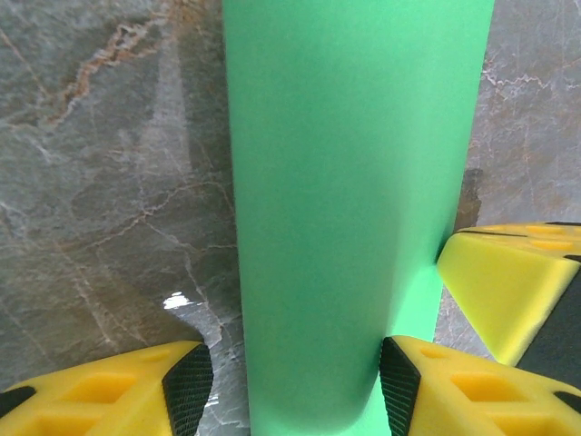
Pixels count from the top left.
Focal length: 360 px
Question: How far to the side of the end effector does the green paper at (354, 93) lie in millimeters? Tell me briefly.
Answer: About 12 millimeters to the right, I think.

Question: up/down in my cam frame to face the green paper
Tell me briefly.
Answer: That's a move up.

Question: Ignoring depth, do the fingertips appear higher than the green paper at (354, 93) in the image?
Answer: No.

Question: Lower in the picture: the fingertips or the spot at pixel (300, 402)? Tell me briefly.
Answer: In the picture, the spot at pixel (300, 402) appears lower than the fingertips.

